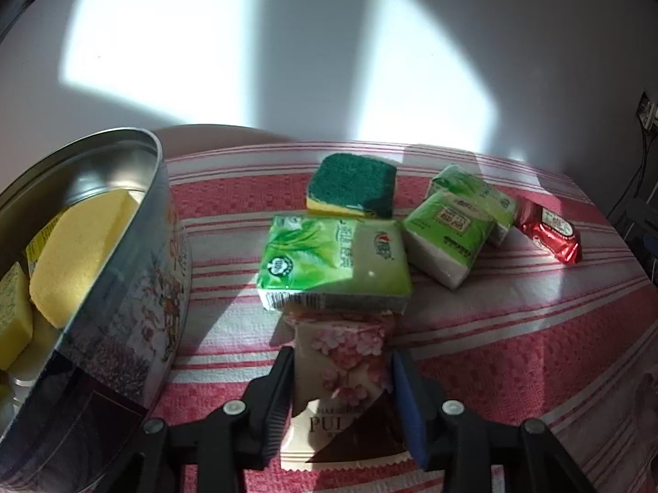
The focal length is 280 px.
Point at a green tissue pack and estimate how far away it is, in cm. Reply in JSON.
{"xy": [342, 263], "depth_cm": 13.0}
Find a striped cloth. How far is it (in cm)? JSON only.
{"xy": [536, 336], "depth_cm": 15.2}
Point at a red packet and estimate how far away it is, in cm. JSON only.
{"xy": [544, 226], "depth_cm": 19.5}
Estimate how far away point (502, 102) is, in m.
0.27
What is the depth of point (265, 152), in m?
0.24
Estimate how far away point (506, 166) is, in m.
0.32
